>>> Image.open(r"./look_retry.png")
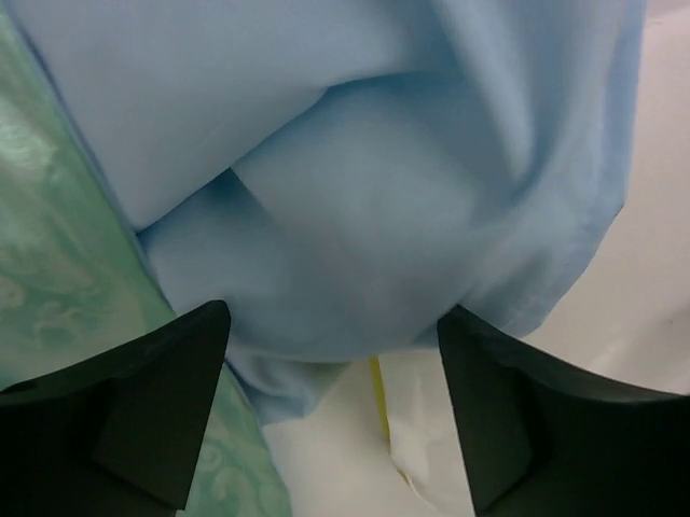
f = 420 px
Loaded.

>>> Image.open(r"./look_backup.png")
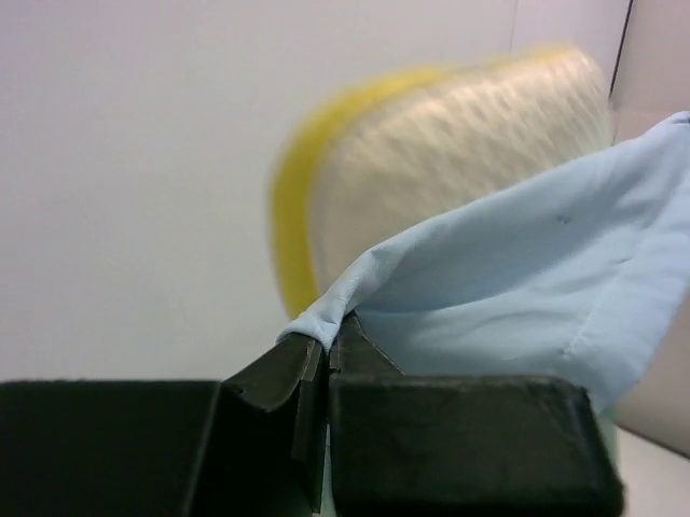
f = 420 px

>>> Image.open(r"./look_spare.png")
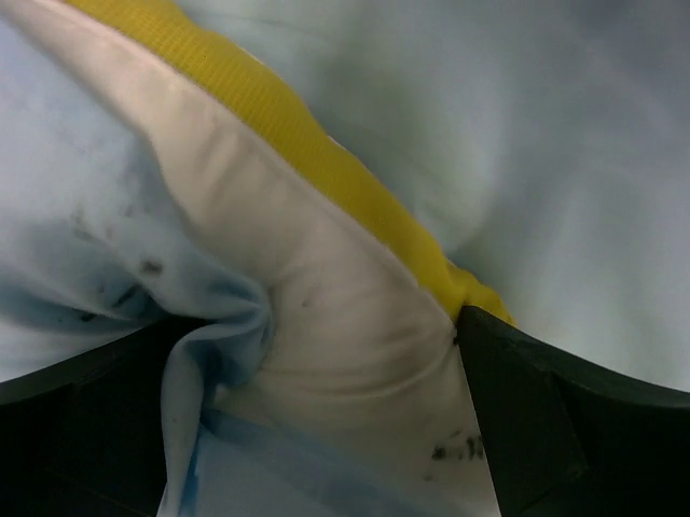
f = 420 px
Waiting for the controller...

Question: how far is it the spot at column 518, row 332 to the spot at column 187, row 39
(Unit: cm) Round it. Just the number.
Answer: 10

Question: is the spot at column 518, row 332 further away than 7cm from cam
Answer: yes

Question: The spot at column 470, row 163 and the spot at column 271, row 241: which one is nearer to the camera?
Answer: spot at column 271, row 241

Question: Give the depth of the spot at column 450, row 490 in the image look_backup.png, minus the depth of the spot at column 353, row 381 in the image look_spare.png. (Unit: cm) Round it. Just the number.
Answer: -9

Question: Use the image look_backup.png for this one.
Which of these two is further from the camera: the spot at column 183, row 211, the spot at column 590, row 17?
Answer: spot at column 590, row 17

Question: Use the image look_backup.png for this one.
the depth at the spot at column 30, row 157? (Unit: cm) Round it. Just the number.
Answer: 38

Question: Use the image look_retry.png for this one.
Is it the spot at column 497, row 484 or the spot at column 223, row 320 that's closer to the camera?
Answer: spot at column 497, row 484

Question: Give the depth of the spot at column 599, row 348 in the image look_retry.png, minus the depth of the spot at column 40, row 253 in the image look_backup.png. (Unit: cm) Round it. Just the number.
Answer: -10

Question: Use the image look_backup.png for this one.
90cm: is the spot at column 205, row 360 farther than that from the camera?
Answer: no

